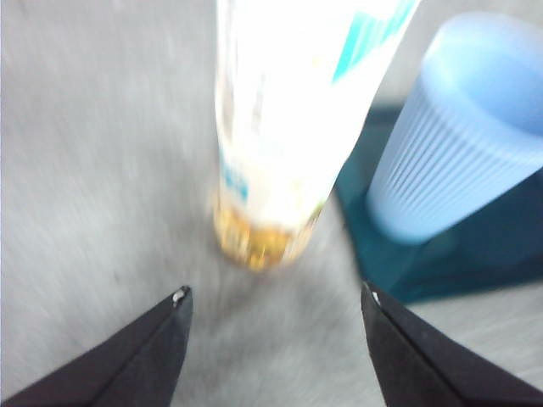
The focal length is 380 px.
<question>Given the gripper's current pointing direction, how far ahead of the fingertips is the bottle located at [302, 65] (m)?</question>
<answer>0.010 m</answer>
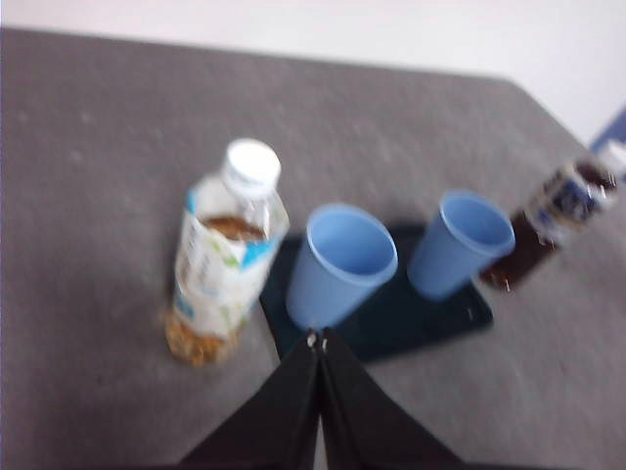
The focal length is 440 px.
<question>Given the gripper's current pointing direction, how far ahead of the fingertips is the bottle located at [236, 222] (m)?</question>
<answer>0.146 m</answer>
